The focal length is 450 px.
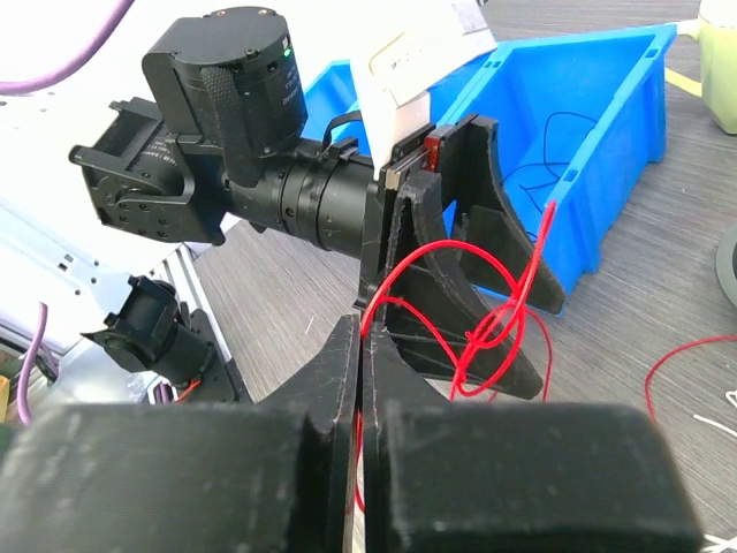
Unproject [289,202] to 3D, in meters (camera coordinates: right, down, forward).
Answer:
(-0.043, -0.040, 0.243)

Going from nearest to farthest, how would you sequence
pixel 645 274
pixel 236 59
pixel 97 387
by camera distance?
pixel 236 59 → pixel 645 274 → pixel 97 387

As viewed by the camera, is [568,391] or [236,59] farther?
[568,391]

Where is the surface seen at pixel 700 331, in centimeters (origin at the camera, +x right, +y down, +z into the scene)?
(23.6, 3.9, 31.8)

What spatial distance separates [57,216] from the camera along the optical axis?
686 mm

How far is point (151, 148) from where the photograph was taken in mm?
265

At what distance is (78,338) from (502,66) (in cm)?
79.1

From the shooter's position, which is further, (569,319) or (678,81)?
(678,81)

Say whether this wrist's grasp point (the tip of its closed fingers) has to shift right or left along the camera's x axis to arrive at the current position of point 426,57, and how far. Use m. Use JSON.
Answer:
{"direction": "right", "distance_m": 0.025}

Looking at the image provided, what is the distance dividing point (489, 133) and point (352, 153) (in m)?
0.07

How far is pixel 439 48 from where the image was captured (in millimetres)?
177

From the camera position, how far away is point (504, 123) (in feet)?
1.55

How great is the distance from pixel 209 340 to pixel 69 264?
0.669 ft

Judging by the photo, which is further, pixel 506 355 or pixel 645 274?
pixel 645 274

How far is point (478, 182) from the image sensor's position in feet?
0.85

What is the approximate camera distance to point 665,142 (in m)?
0.41

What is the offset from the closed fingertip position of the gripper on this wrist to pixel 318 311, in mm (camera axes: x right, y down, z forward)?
(-58, 23, 377)

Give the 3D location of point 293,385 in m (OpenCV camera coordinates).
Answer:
(-0.015, 0.021, 0.089)

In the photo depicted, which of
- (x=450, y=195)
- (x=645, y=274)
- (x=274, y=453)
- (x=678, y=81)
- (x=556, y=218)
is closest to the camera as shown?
(x=274, y=453)

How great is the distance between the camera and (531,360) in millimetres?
367

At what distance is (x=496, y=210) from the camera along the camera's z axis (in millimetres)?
261

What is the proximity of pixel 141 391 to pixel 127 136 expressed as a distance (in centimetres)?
44.8

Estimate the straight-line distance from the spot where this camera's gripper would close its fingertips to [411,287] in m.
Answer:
0.07

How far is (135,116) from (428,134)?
0.596ft

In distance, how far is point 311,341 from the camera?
0.50 m

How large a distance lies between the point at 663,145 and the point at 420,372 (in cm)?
34.8

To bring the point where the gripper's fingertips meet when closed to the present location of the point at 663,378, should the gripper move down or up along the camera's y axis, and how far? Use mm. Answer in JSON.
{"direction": "down", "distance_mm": 54}
